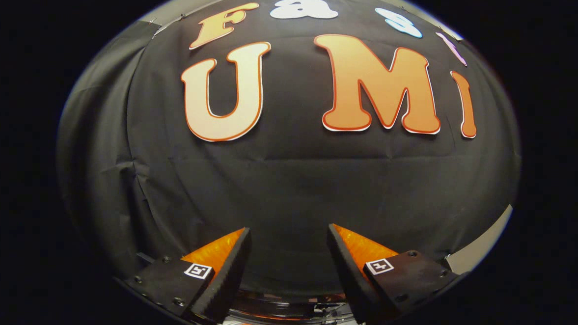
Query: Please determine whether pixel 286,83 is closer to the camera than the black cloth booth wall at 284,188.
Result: yes
